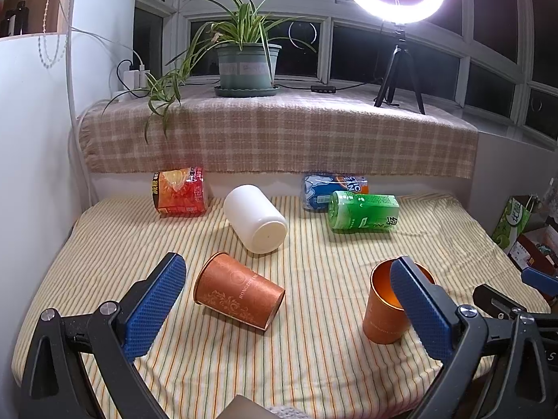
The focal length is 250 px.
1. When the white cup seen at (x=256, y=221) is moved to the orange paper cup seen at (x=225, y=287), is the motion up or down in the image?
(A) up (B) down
B
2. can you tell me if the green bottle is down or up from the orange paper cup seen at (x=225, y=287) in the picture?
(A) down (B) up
B
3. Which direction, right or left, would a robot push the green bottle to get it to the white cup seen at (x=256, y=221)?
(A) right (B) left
B
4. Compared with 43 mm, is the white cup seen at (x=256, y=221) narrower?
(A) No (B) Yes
A
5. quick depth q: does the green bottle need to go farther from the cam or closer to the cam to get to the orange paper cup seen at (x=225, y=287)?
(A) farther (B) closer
B
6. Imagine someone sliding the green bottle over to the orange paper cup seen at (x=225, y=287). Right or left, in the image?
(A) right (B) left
B
